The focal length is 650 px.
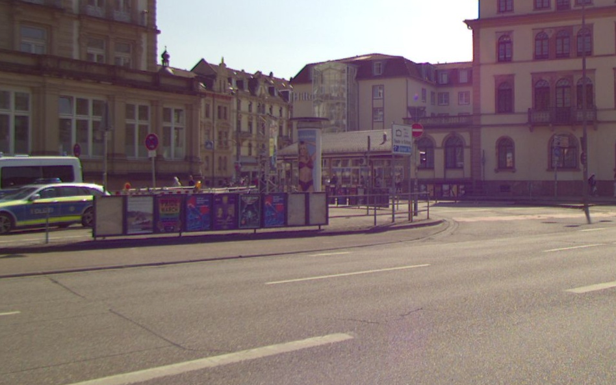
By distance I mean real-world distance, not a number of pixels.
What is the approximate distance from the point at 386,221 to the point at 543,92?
30.0 meters

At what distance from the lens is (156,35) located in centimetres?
4357

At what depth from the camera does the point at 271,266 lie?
35.7 ft

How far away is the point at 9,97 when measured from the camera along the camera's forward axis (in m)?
31.5

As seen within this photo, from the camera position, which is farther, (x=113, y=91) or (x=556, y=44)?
(x=556, y=44)

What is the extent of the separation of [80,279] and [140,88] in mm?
27217

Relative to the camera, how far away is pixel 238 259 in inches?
501

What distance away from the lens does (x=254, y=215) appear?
683 inches

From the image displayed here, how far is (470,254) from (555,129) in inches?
1447

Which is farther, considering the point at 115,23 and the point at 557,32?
the point at 557,32

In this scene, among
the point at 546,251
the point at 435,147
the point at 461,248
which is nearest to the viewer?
the point at 546,251

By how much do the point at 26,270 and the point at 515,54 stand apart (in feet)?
138

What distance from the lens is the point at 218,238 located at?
16331 mm

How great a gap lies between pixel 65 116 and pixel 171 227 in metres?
19.5

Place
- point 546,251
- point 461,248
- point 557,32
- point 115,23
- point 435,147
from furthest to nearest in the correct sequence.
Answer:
1. point 435,147
2. point 557,32
3. point 115,23
4. point 461,248
5. point 546,251

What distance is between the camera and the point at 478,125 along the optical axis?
157 feet

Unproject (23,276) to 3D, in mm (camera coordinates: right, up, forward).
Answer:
(-4395, -1234, 10896)

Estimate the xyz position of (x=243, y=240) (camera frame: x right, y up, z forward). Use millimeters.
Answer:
(-1548, -1132, 16544)

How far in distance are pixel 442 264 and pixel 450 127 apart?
40.9 m

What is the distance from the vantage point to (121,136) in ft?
116

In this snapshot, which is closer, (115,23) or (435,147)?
(115,23)

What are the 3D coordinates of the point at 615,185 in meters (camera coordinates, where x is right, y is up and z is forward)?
(21.59, 0.45, 43.07)

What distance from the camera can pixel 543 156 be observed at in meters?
45.4
